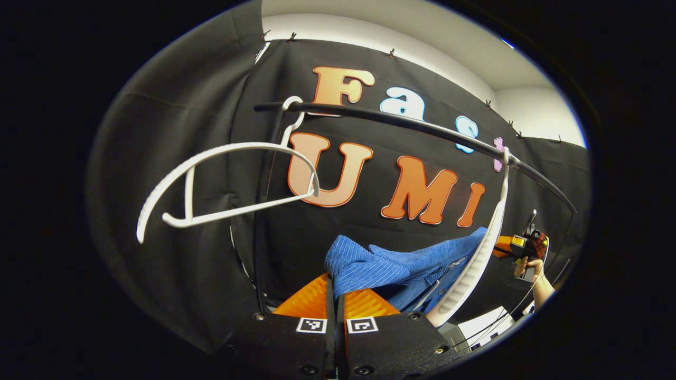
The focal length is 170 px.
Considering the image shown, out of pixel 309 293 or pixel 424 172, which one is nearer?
pixel 309 293

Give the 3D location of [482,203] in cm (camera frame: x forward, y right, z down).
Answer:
(69.7, 82.9, 7.2)

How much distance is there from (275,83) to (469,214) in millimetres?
1240

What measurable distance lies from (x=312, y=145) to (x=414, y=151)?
17.36 inches

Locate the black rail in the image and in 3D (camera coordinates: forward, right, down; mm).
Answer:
[422,129], at (184, 110, -92)

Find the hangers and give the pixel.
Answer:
(222, 182)

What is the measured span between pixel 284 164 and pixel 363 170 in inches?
13.23

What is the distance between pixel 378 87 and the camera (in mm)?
613

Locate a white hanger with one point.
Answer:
[475, 264]

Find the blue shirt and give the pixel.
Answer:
[391, 264]

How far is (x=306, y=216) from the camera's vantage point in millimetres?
742

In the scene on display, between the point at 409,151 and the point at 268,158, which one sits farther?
the point at 409,151

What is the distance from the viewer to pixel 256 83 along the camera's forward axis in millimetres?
558

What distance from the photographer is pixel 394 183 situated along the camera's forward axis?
69.1 centimetres

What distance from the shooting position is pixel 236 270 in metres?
0.68

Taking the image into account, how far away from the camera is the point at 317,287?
0.11 meters

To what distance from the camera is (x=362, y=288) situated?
0.10m

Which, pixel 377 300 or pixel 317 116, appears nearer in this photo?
pixel 377 300

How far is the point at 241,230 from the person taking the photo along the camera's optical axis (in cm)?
70.1

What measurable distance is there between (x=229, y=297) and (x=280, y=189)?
2.416 ft

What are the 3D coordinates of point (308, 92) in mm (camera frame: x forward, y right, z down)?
(598, -126, -489)
